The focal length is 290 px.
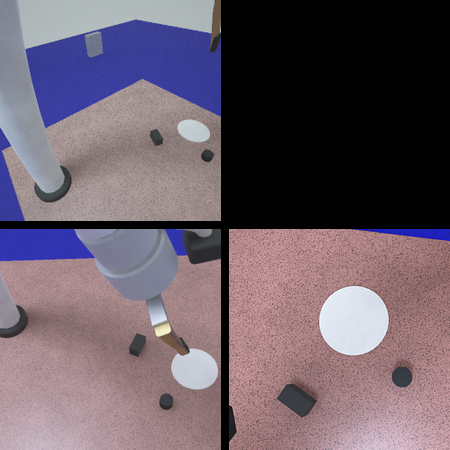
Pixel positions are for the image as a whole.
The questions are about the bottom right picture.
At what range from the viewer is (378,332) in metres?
0.398

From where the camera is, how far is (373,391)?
394mm

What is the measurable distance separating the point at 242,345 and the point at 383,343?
0.672 ft

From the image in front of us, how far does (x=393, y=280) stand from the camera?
0.405 m

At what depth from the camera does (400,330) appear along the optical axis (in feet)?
1.299

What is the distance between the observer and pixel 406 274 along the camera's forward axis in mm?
403

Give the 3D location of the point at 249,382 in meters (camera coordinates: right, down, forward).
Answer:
(-0.127, 0.062, 0.430)

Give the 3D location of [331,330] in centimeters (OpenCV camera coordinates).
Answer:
(-1.1, -1.3, 41.1)

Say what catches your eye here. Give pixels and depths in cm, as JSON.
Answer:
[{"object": "block", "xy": [296, 400], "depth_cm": 38.7}, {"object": "coaster", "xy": [353, 320], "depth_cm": 40.6}, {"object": "cap", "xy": [401, 376], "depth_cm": 36.8}]

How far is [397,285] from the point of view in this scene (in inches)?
15.88

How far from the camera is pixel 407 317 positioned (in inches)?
15.59

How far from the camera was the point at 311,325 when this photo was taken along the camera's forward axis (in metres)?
0.421

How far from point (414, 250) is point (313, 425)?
28.4 cm

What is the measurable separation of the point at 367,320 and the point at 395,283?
66 millimetres
